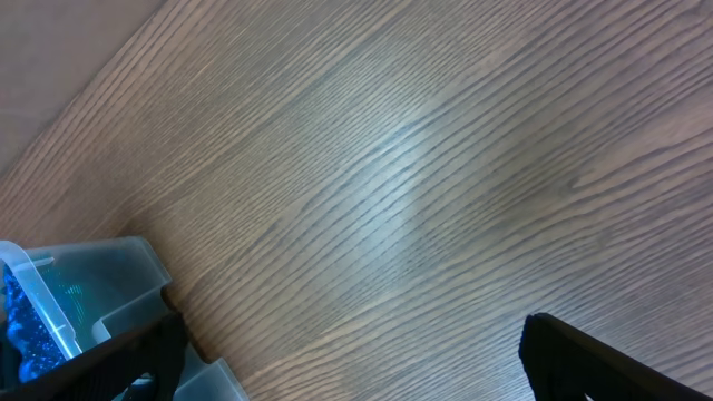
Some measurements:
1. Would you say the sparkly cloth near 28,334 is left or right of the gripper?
Left.
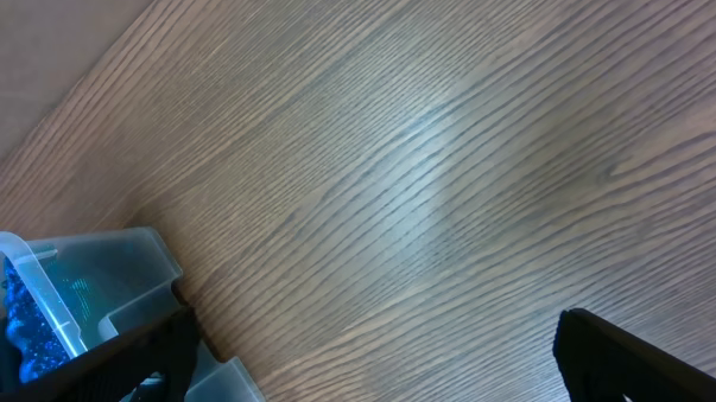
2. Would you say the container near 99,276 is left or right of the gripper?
Left.
